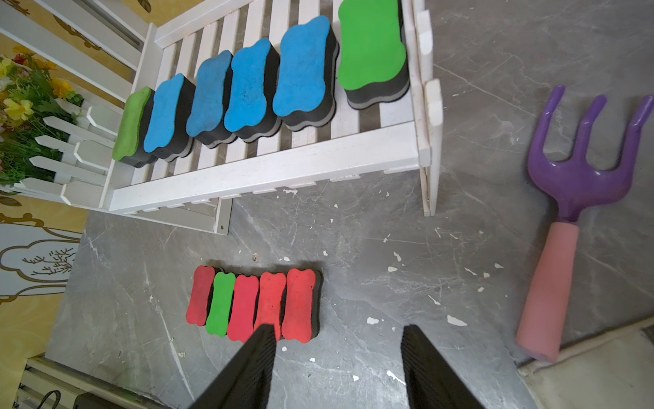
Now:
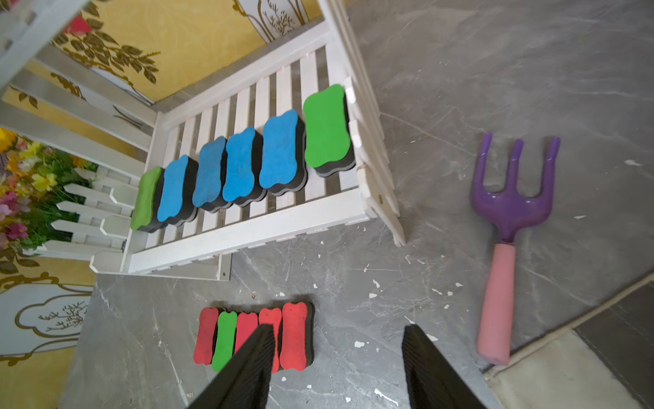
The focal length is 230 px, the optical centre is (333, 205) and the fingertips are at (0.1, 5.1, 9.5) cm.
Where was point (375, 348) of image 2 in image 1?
[391, 327]
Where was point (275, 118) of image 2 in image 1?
[298, 27]
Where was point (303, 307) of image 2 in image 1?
[311, 275]
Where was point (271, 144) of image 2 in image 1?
[291, 59]
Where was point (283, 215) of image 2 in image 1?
[301, 153]
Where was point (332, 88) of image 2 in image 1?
out of view
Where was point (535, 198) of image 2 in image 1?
[610, 172]
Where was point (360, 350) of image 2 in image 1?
[373, 327]
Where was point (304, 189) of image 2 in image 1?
[329, 124]
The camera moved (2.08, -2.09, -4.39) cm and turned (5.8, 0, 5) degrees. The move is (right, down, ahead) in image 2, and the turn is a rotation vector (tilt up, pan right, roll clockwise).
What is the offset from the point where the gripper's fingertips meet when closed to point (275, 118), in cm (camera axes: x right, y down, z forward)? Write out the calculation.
Same point in image 1: (298, 27)
Lens distortion: small
With the camera's turn undone = (298, 27) rotated by (-5.8, 0, -5) degrees = (287, 65)
Disparity in y = 65 - 118 = -53 px
Pixels from centre = 65 - 205 = -140 px
Depth = (focal length · move down - pixels from centre · move ahead) / disparity = (230 · (-2.09) - (-140) · (-4.39)) / (-53) = (-480.7 - 614.6) / (-53) = -1095.3 / (-53) = 20.7 cm
Right of the camera ≈ -5.3 cm
Down from the camera ≈ -7.4 cm
Offset = (right, down, depth) - fingertips = (-5.3, -7.4, 20.7) - (0.1, 5.1, 9.5) = (-5.4, -12.5, 11.2) cm
Would the fingertips close on that exact spot? no
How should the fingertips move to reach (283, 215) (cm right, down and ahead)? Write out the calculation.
Same point in image 1: (301, 153)
Lens distortion: small, but non-square pixels can throw off triangulation
Depth by eye ≈ 19.1 cm
Right of the camera = (x - centre x) · depth / focal length = (283 - 333) · 19.1 / 230 = -4.2 cm
Down from the camera = (y - centre y) · depth / focal length = (215 - 205) · 19.1 / 230 = 0.8 cm
Offset = (right, down, depth) - fingertips = (-4.2, 0.8, 19.1) - (0.1, 5.1, 9.5) = (-4.3, -4.3, 9.6) cm
Would the fingertips close on that exact spot? no
